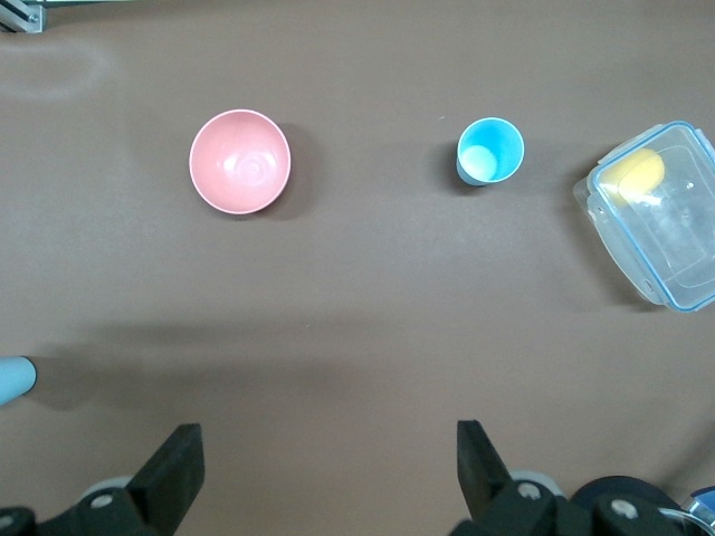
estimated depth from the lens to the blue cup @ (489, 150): 57.2 cm
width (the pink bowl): 13.0 cm
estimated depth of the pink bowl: 59.1 cm
